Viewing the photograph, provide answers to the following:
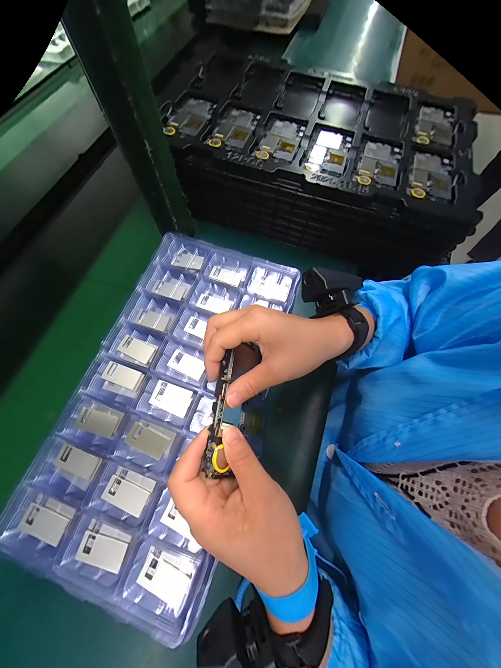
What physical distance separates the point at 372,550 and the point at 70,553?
27.0cm

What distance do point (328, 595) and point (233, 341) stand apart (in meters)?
0.210

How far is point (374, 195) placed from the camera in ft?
1.123

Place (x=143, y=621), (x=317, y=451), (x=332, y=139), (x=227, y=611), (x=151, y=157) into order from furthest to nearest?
(x=332, y=139) → (x=317, y=451) → (x=151, y=157) → (x=143, y=621) → (x=227, y=611)

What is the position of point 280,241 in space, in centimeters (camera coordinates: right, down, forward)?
(6.2, -19.4, 47.6)

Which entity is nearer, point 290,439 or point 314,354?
point 314,354

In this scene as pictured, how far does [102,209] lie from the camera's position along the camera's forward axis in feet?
1.887

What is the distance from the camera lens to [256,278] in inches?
12.73

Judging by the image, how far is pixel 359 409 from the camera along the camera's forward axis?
0.261 m

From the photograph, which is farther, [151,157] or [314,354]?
[151,157]

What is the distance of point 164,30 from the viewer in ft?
3.746

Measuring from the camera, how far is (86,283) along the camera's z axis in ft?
1.491

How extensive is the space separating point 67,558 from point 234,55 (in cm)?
84.9

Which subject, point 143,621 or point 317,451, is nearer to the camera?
point 143,621

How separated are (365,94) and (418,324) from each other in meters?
0.523

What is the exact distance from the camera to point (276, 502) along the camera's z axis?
0.533 ft

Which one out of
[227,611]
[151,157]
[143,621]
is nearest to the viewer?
[227,611]

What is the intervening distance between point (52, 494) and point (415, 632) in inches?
12.58

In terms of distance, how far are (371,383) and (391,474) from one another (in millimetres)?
92

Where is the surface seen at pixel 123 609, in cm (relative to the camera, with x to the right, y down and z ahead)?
(-10.7, 23.3, 19.2)

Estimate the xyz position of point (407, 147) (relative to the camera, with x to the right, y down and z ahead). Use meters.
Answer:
(0.272, -0.322, 0.394)

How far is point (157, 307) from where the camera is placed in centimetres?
31.1

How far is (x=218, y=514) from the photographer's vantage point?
0.499 ft
